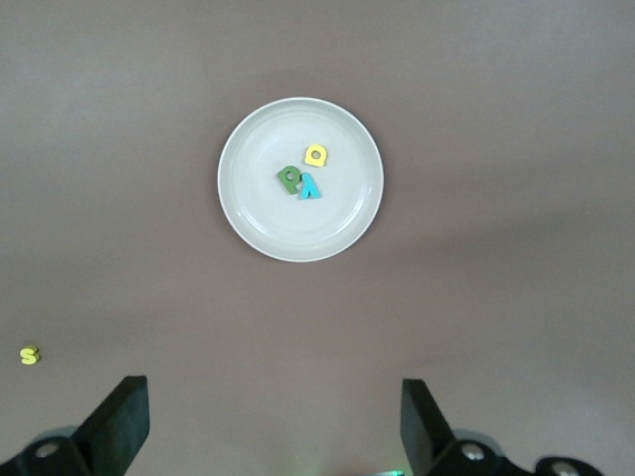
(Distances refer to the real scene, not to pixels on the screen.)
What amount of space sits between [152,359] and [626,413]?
2.316ft

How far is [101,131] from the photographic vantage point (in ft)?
1.672

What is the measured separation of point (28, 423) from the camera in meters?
0.619

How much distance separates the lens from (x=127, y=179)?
52.7cm

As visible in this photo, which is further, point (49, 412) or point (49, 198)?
point (49, 412)

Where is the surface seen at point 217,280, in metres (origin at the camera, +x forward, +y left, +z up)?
(0.570, 0.133, -0.057)

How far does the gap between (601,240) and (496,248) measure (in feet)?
0.465

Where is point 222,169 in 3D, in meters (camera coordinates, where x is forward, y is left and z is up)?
(0.508, 0.112, 0.081)

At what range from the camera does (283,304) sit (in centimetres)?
58.3

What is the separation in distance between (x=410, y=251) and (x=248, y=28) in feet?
1.112

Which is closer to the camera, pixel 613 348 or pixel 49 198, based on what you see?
pixel 49 198

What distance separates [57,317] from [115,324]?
7.8cm

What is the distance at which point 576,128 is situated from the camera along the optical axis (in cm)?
53.6

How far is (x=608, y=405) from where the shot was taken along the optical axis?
2.142 ft

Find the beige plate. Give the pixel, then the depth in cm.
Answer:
[273,222], 54.5 cm

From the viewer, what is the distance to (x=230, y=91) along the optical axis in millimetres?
505

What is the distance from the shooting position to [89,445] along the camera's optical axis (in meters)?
0.112
